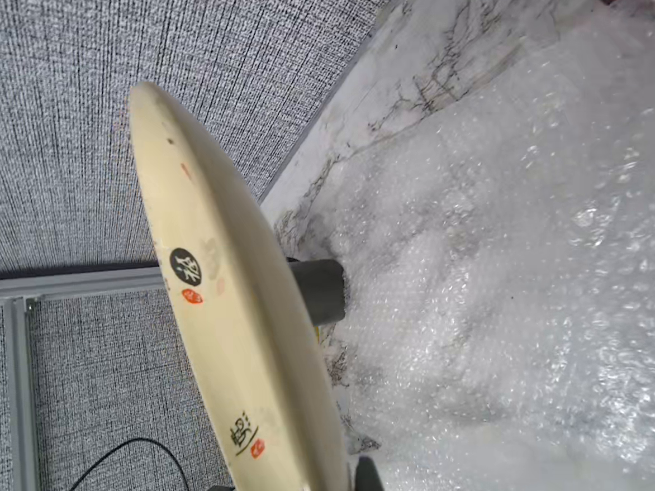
What distance is point x=66, y=414 from the camera at?
=> 749 mm
Which is the closer of the two, point x=563, y=5 or point x=96, y=225?
=> point x=563, y=5
If I'm looking through this camera, how far away is point x=423, y=186?
=> 368 mm
From where this photo was taken, how far away is point x=467, y=352?
=> 332 mm
Report the depth value at point x=307, y=20.
=> 431 mm
